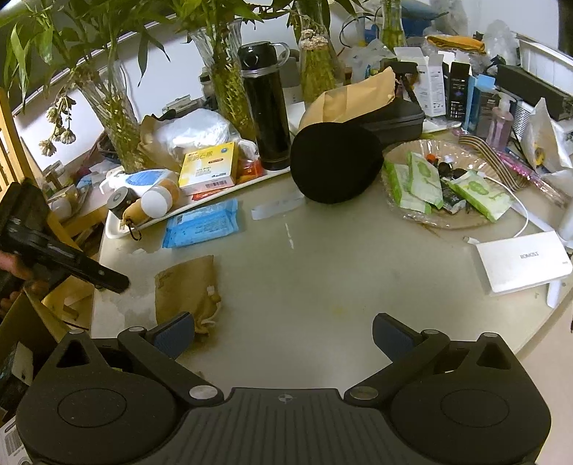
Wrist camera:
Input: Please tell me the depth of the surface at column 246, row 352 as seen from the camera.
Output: 11.2 in
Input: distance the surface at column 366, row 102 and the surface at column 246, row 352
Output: 16.2 in
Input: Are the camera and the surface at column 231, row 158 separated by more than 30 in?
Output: no
